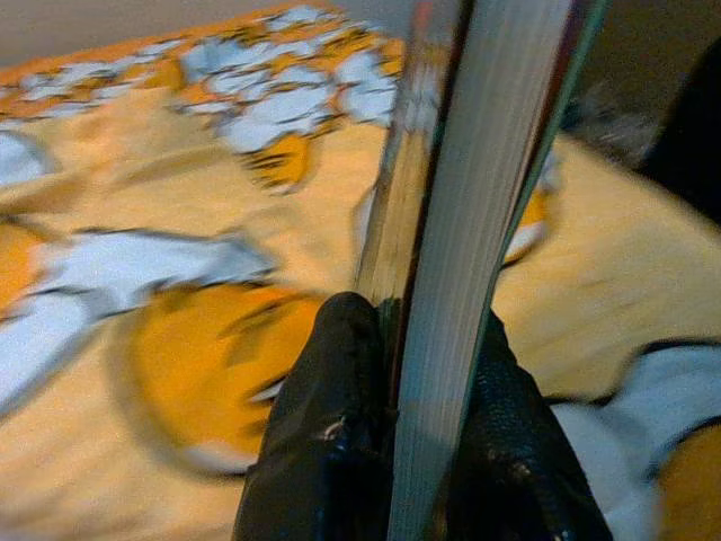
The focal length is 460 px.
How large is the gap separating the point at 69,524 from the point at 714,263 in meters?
0.415

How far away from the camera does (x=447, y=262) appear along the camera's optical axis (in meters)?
0.060

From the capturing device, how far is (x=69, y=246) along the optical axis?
394mm

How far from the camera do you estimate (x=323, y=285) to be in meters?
0.295

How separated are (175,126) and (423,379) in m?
0.471

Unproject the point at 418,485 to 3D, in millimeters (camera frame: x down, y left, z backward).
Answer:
(31, -8, -65)

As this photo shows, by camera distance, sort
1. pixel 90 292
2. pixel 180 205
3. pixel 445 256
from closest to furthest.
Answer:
1. pixel 445 256
2. pixel 90 292
3. pixel 180 205

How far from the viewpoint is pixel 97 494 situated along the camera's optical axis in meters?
0.206

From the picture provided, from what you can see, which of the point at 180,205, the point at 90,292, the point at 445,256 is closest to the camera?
the point at 445,256

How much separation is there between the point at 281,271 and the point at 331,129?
0.263 metres

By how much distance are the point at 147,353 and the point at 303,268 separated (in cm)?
11.1

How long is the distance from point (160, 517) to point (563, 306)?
0.840 ft

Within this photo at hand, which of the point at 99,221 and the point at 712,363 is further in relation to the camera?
the point at 99,221

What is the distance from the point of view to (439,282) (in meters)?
0.060

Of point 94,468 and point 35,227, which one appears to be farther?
point 35,227

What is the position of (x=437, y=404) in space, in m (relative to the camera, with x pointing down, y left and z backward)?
(0.019, -0.011, -0.063)

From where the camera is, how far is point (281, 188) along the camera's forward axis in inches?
16.77

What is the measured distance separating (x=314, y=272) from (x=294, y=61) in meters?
0.578

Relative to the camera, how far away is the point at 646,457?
23.2cm

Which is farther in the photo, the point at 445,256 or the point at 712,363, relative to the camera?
the point at 712,363

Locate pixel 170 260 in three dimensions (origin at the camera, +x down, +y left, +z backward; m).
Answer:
(-0.005, 0.132, -0.316)

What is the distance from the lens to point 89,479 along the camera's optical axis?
0.685 feet

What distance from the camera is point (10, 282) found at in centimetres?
36.2
